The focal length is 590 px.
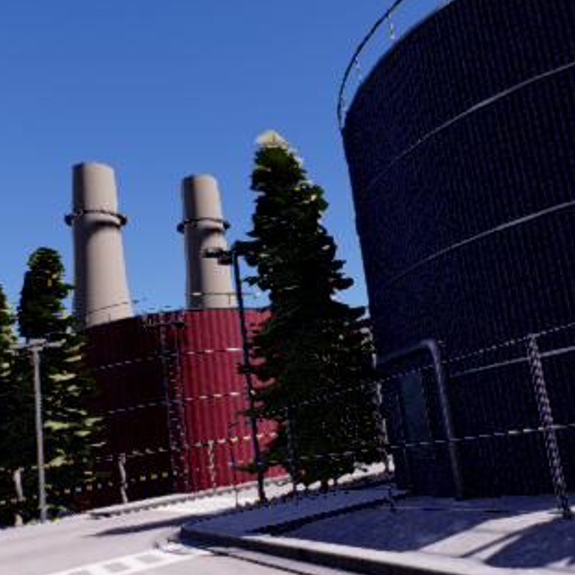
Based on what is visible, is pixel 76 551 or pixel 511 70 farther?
pixel 76 551

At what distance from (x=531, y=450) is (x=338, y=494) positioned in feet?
26.8

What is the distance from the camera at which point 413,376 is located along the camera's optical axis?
15156mm

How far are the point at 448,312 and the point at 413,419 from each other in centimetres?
311

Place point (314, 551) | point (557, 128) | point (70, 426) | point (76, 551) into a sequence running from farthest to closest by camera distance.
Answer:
point (70, 426) > point (76, 551) > point (557, 128) > point (314, 551)

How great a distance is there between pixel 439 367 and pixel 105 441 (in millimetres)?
30681

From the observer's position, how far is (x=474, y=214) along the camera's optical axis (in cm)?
1375

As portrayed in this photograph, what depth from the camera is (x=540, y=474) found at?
11.8 metres

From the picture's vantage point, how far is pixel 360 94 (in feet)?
60.3

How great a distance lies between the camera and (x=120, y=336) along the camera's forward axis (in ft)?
142

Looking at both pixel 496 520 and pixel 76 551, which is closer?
pixel 496 520

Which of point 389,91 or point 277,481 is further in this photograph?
point 277,481

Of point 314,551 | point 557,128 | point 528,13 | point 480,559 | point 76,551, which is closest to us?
point 480,559

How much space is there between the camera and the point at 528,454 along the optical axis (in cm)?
1211

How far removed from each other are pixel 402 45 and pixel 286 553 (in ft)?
43.0

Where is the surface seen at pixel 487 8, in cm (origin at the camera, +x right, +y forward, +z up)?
(491, 1400, 678)

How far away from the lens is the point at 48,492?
37638 mm

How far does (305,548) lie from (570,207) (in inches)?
345

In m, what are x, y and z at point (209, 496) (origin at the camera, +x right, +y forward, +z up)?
(-4.04, 33.58, -11.62)

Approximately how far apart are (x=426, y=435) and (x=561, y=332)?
461 cm

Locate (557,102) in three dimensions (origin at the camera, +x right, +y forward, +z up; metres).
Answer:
(6.07, 12.52, 4.17)

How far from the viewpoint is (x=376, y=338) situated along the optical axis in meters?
18.9

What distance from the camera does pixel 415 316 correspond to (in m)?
15.5
